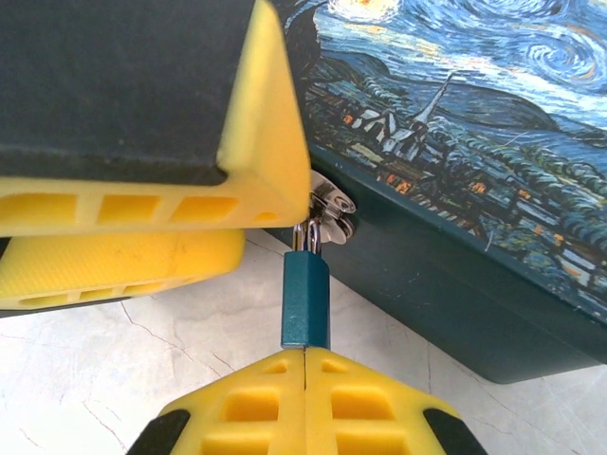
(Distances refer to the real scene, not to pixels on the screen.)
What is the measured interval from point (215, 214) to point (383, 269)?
0.235 ft

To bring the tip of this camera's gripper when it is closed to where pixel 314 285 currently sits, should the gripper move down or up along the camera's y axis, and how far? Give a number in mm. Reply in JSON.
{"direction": "up", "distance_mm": 20}

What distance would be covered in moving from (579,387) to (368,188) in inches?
4.65

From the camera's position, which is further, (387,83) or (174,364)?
(174,364)

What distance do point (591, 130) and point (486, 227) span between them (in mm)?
43

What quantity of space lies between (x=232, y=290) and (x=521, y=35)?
0.440 feet

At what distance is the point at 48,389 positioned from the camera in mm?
138

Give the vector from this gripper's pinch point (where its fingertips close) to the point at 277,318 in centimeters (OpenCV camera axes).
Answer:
(-1.0, 0.1, 5.6)

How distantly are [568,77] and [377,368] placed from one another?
0.112 m

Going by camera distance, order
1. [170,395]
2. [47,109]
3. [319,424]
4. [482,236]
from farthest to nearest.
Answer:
1. [170,395]
2. [482,236]
3. [319,424]
4. [47,109]

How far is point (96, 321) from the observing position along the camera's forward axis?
149 mm

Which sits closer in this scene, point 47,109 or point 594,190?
point 47,109

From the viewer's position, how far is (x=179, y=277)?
0.098 meters

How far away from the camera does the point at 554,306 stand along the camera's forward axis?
79 mm

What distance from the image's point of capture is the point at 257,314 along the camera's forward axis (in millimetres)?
150

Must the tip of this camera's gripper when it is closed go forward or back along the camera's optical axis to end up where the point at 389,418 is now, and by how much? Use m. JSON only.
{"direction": "back", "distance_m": 0.026}

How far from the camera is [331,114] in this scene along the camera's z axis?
0.099m

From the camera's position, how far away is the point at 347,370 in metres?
0.079

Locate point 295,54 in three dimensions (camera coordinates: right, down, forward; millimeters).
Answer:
(-1, -52, 110)

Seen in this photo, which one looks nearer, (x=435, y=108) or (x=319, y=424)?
(x=319, y=424)

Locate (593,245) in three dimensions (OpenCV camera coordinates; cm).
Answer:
(6.5, 0.4, 8.1)

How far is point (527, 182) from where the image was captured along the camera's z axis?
8.9 centimetres

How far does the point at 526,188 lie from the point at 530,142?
0.015m

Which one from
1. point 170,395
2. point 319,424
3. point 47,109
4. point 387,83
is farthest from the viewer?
point 170,395

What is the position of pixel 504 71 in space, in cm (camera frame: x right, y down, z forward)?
(5.9, -4.5, 10.6)

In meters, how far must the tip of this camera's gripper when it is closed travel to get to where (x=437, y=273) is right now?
0.044

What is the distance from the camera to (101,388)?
5.42 inches
